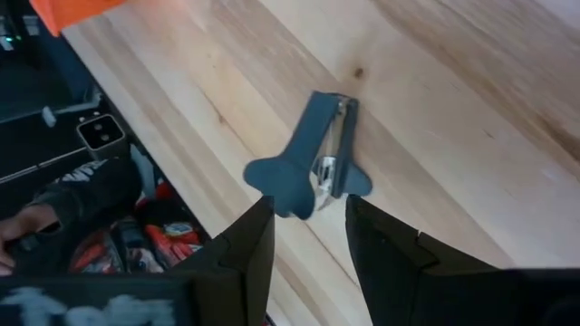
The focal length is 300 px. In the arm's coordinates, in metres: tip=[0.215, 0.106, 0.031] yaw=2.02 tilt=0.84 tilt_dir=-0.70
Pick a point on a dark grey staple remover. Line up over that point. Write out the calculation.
Dark grey staple remover: pixel (276, 175)
Going straight down, the gripper lands at: (317, 211)
Error right in the picture ~ -0.020 m
Error up in the picture ~ 0.007 m
Picture right, in the arm's axes = (cos(yaw), sin(yaw)) = (cos(2.02), sin(2.02)) = (-0.434, 0.901)
Picture up, in the arm's axes = (-sin(yaw), cos(yaw)) = (-0.901, -0.434)
Move = error right * picture right + error up * picture up = -0.020 * (-0.434, 0.901) + 0.007 * (-0.901, -0.434) = (0.002, -0.021) m
Goal = tip + move = (0.215, 0.106) + (0.002, -0.021) = (0.217, 0.085) m
Distance to move = sqrt(0.002**2 + (-0.021)**2) = 0.021 m
Lined up before moving (within 0.02 m)? 0.021 >= 0.02, so no
